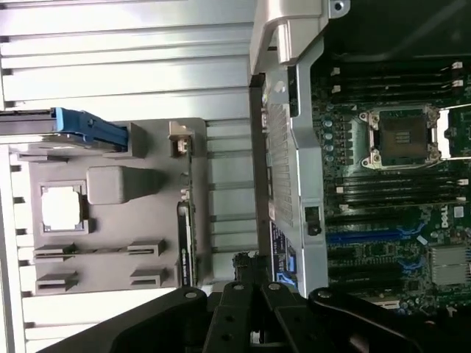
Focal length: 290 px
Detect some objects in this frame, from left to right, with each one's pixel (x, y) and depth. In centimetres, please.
silver CPU chip: [62, 207], 34.3 cm
silver computer case: [286, 32], 20.1 cm
green motherboard: [394, 138], 34.8 cm

